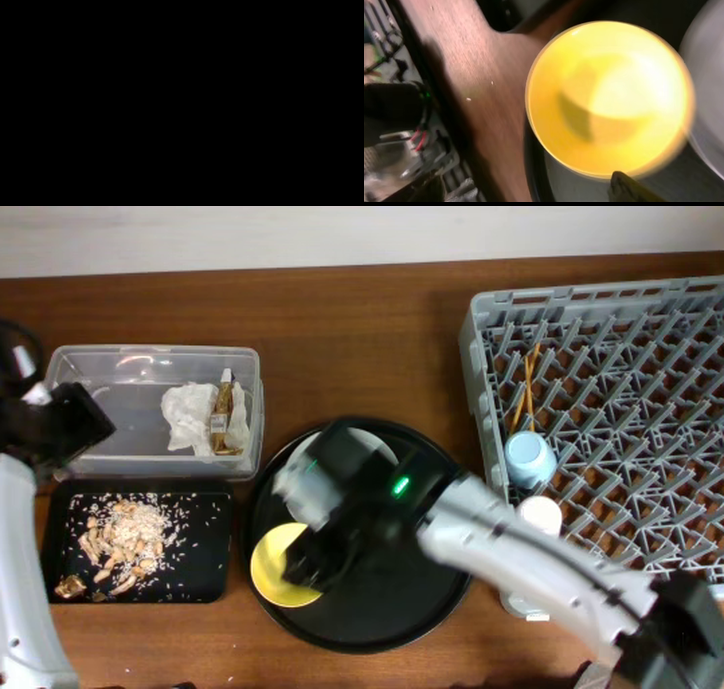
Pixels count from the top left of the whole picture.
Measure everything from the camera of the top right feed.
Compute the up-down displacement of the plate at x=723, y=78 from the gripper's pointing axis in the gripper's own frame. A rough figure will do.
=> up by 13 mm
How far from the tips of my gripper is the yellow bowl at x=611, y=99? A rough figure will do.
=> about 147 mm
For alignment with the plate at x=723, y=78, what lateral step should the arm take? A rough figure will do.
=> right by 154 mm
